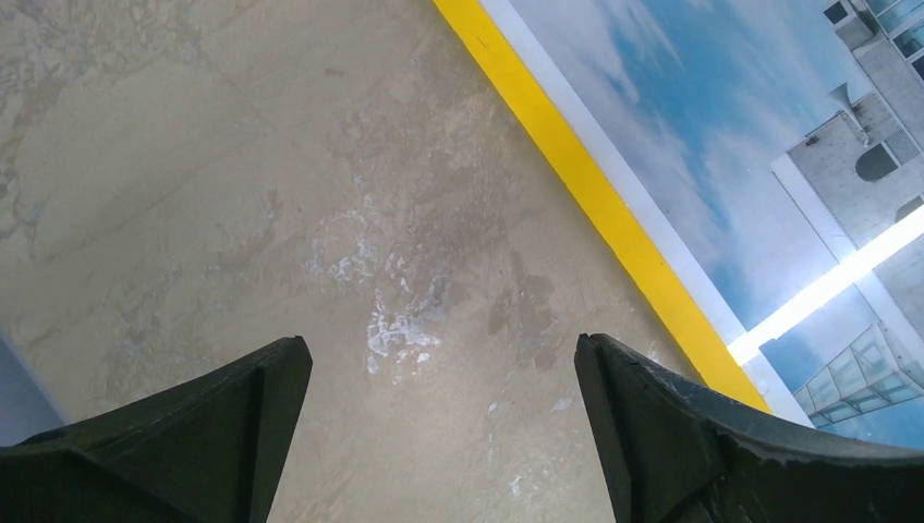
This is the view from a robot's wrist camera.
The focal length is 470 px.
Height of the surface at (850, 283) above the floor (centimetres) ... 0
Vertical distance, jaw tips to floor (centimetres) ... 14
